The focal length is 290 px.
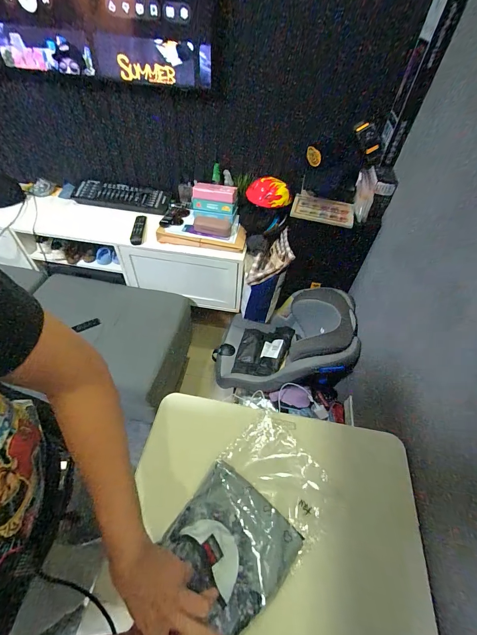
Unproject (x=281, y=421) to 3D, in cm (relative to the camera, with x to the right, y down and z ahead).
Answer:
(10.4, 25.2, 69.8)

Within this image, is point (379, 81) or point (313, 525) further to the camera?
point (379, 81)

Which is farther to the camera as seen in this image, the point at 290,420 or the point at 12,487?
the point at 290,420

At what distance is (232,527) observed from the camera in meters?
0.53

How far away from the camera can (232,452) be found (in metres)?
0.62

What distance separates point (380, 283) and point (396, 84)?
2.296 feet

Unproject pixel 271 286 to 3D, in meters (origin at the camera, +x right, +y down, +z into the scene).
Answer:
(0.162, -0.153, 1.407)

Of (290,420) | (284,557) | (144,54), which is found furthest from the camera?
(144,54)

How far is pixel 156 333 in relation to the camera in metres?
1.48

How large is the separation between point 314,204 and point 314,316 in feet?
1.52

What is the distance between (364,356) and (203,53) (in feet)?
4.16

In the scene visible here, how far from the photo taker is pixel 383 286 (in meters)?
1.24

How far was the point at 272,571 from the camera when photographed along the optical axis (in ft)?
1.68

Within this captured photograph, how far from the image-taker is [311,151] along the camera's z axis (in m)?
1.03

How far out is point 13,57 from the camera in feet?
3.46

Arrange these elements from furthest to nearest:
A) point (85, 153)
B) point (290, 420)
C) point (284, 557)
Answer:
1. point (85, 153)
2. point (290, 420)
3. point (284, 557)

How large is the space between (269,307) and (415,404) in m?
0.74

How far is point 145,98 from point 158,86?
0.276 ft

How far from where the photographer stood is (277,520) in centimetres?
55.6

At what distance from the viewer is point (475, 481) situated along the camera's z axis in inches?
36.14

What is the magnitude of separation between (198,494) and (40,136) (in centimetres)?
166.0

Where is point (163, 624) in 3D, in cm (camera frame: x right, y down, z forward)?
(-9.5, 39.1, 36.7)

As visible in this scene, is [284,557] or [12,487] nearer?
[12,487]
